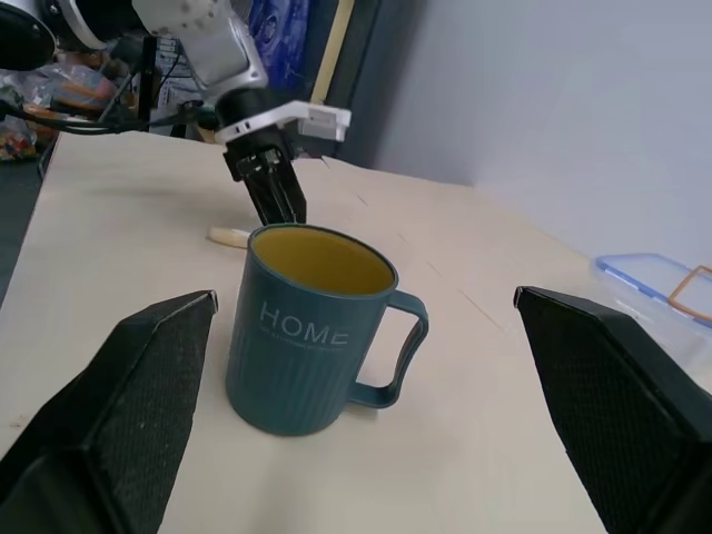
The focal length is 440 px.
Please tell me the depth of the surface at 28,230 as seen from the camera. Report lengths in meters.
Roughly 0.321 meters.

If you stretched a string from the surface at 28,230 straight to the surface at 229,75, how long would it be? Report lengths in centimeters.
The distance is about 19.1 centimeters.

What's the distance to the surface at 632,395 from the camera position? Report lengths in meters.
Around 0.064 meters.

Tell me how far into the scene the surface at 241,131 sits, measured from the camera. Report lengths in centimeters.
Close to 34.2 centimeters.

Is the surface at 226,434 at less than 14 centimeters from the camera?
no

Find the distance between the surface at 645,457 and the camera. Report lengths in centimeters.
Its depth is about 6.1 centimeters.

